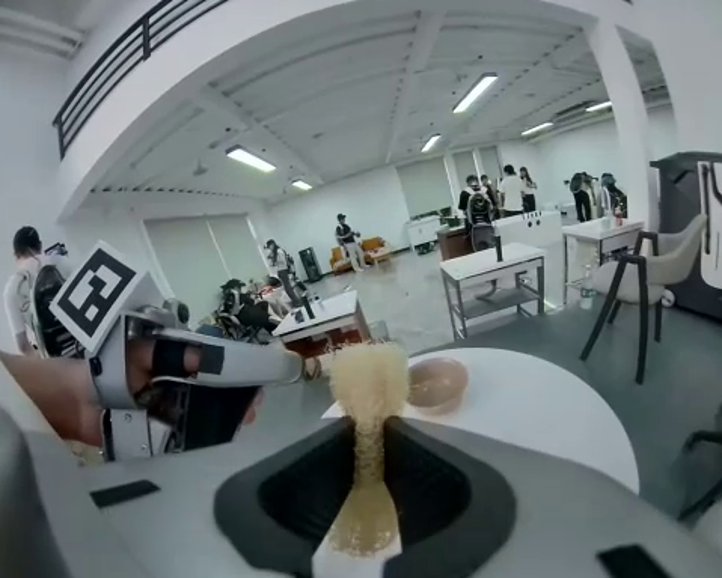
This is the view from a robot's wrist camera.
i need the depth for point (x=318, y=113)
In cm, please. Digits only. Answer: 279.2
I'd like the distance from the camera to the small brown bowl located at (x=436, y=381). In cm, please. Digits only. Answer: 36.8
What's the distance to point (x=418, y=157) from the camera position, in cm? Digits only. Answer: 552.7
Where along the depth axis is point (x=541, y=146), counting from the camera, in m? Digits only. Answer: 4.922
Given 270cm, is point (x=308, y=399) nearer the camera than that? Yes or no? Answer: yes
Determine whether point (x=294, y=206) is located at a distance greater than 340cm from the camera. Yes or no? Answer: yes
